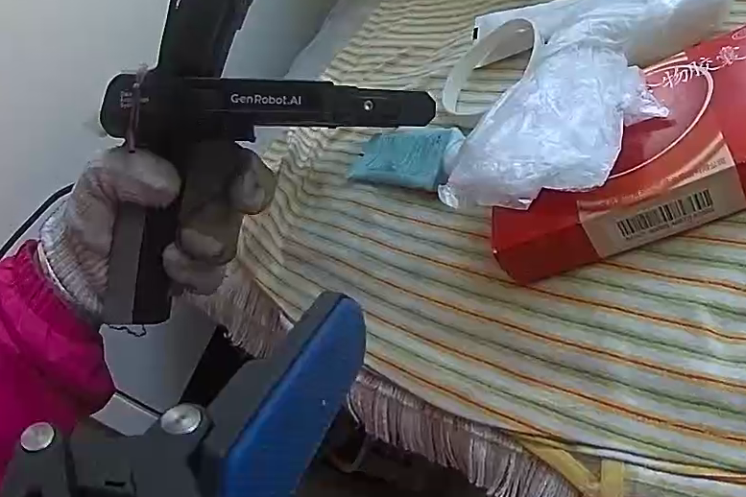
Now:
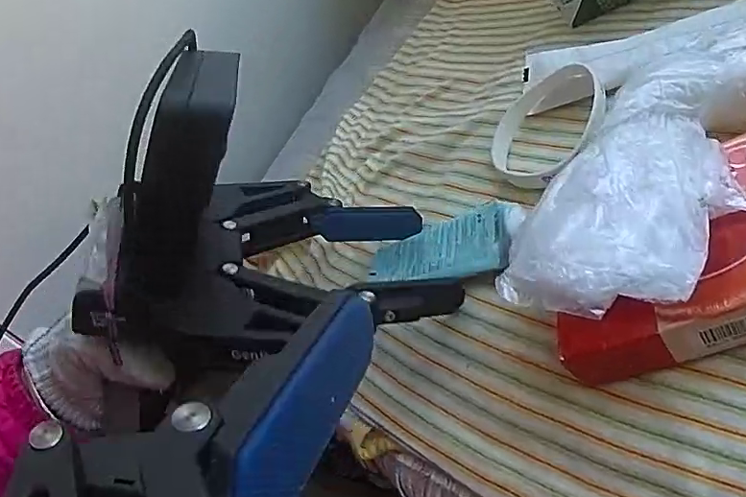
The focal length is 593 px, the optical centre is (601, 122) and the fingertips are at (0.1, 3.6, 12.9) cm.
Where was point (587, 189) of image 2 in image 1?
[519, 104]
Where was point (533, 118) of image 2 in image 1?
[480, 71]
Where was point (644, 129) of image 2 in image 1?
[573, 57]
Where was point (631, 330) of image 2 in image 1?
[555, 221]
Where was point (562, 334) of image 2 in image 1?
[495, 230]
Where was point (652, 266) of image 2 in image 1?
[572, 157]
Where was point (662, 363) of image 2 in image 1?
[587, 258]
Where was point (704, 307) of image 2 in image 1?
[620, 197]
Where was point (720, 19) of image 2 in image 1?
out of view
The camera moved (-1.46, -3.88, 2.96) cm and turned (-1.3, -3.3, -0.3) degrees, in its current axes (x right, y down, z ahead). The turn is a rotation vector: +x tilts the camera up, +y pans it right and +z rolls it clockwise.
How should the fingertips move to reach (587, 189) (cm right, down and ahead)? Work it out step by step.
Same point in image 1: (519, 104)
Lens distortion: small
Corrected for the turn = (519, 104) rotated by (1.3, 3.3, 0.3) degrees = (554, 90)
Parallax in y = 90 - 189 = -99 px
Pixels from centre = 90 - 122 = -32 px
Depth = (focal length × move down - pixels from centre × move ahead) / parallax = (593 × (-3.88) - (-32) × 2.96) / (-99) = (-2300.84 - (-94.72)) / (-99) = -2206.12 / (-99) = 22.3 cm
Right of the camera = (x - centre x) × depth / focal length = (587 - 601) × 22.3 / 593 = -0.5 cm
Down from the camera = (y - centre y) × depth / focal length = (189 - 122) × 22.3 / 593 = 2.5 cm
From the fingertips = (right, down, depth) - fingertips = (-0.5, 2.5, 22.3) - (0.1, 3.6, 12.9) = (-0.6, -1.1, 9.4) cm
Would closing now pinch that exact spot? no
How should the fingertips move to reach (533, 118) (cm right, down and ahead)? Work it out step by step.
Same point in image 1: (480, 71)
Lens distortion: small
Corrected for the turn = (480, 71) rotated by (1.3, 3.3, 0.3) degrees = (515, 57)
Parallax in y = 57 - 118 = -61 px
Pixels from centre = 57 - 122 = -65 px
Depth = (focal length × move down - pixels from centre × move ahead) / parallax = (593 × (-3.88) - (-65) × 2.96) / (-61) = (-2300.84 - (-192.4)) / (-61) = -2108.44 / (-61) = 34.6 cm
Right of the camera = (x - centre x) × depth / focal length = (533 - 601) × 34.6 / 593 = -4.0 cm
Down from the camera = (y - centre y) × depth / focal length = (118 - 122) × 34.6 / 593 = -0.2 cm
From the fingertips = (right, down, depth) - fingertips = (-4.0, -0.2, 34.6) - (0.1, 3.6, 12.9) = (-4.1, -3.8, 21.7) cm
Would closing now pinch that exact spot? no
